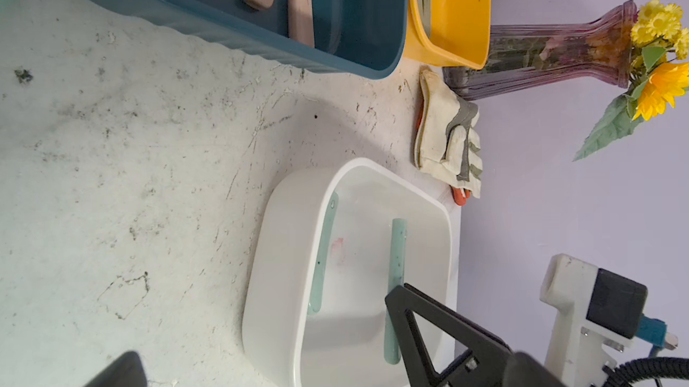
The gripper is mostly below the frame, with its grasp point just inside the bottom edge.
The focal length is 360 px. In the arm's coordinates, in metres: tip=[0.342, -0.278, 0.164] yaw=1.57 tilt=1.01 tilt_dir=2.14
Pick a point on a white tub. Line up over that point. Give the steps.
White tub: pixel (318, 352)
Going straight down, the gripper lands at: (103, 278)
Error right in the picture ~ 0.175 m
Error up in the picture ~ -0.102 m
Picture right, in the arm's axes = (cos(yaw), sin(yaw)) = (cos(1.57), sin(1.57)) = (0.001, 1.000)
Picture up, in the arm's axes = (-sin(yaw), cos(yaw)) = (-1.000, 0.001)
Move = error right * picture right + error up * picture up = 0.175 * (0.001, 1.000) + (-0.102) * (-1.000, 0.001) = (0.102, 0.175) m
Target = tip + move = (0.342, -0.278) + (0.102, 0.175) = (0.444, -0.103) m
Distance to move = sqrt(0.102**2 + 0.175**2) = 0.203 m
Lined up to begin with (within 0.02 m)? 0.203 >= 0.02, so no
